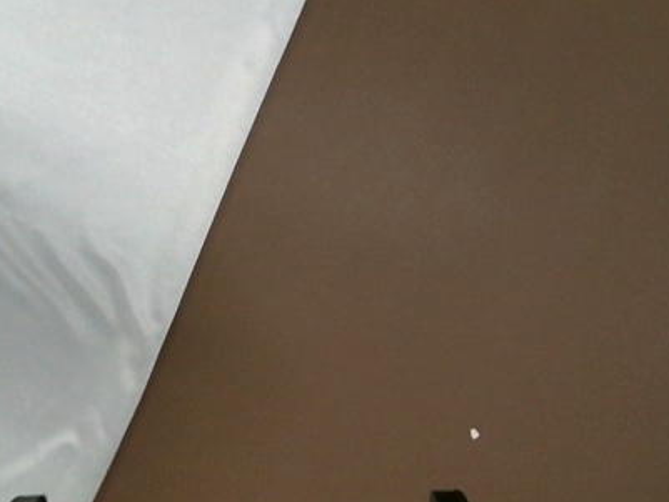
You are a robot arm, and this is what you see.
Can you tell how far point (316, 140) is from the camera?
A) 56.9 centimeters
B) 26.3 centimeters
A
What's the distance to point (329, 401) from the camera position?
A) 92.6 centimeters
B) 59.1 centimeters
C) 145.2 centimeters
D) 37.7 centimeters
B
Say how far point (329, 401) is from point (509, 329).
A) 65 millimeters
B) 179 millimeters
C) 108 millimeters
B
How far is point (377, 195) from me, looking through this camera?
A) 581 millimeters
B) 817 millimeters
A
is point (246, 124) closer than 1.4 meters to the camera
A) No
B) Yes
B
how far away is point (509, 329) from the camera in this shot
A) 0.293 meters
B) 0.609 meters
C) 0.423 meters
B
